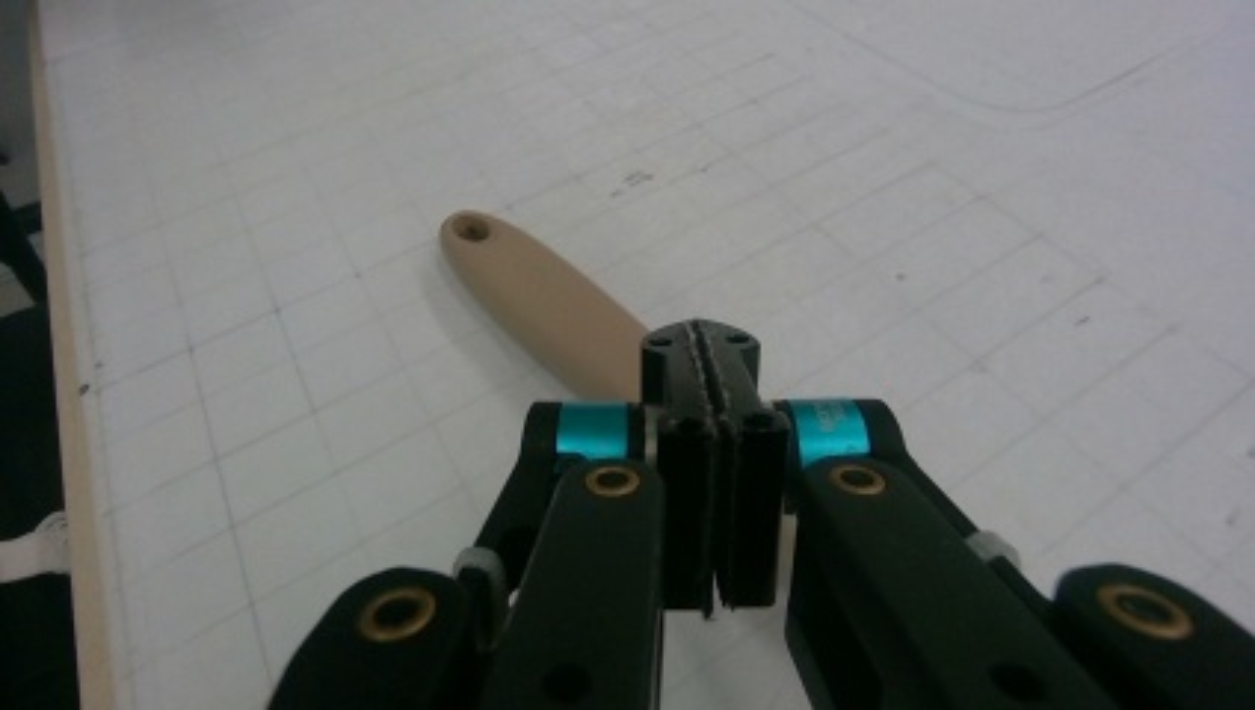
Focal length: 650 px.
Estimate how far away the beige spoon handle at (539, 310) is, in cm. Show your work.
Physical size ≈ 2.3 cm
Opposite edges: (516, 338), (574, 270)
Size in the image = sqrt((574 - 516)^2 + (338 - 270)^2) = 89 px
Depth = focal length * physical size / size in the image = 650 * 2.3 / 89 = 16.8 cm
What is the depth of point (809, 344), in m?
0.161
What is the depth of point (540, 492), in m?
0.075
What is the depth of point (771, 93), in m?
0.225
